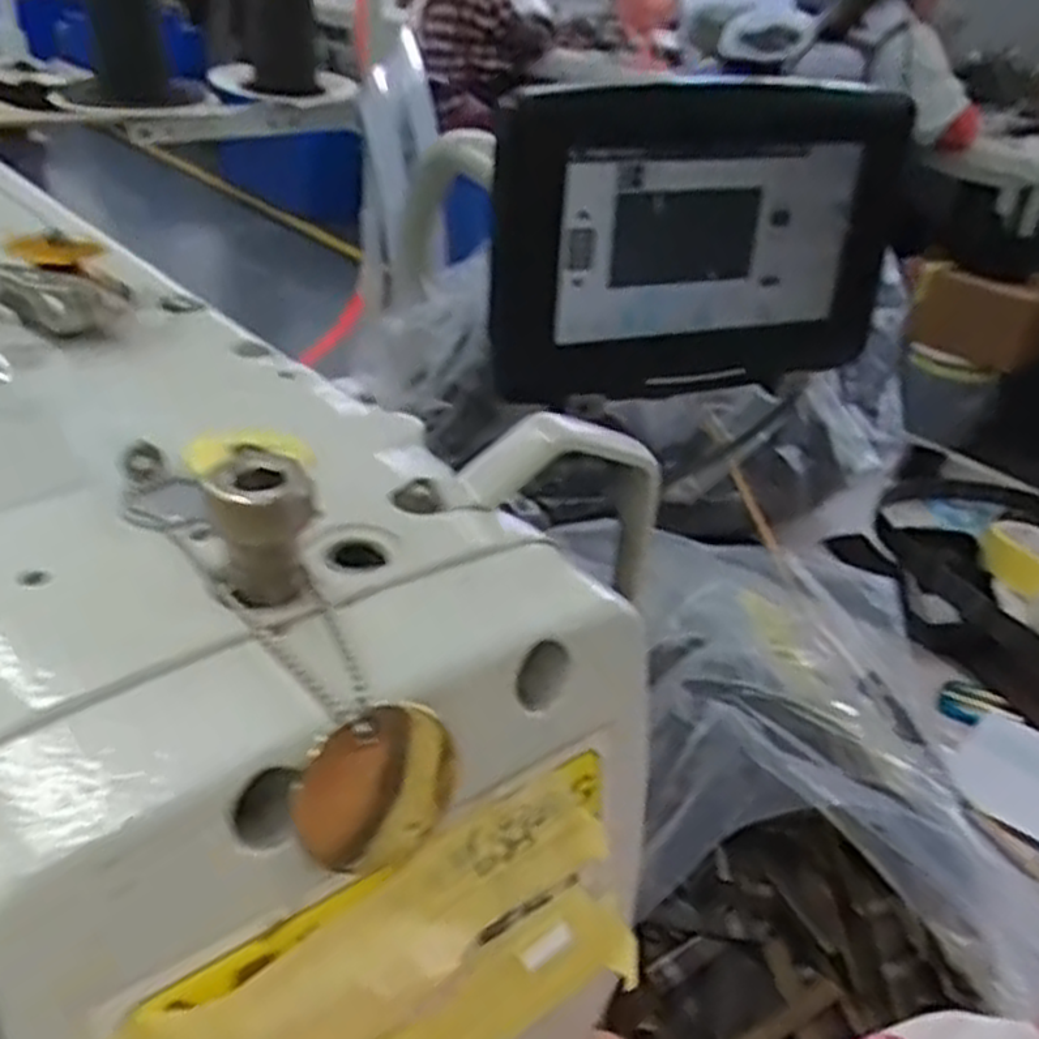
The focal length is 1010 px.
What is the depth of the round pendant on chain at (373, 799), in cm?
14.2
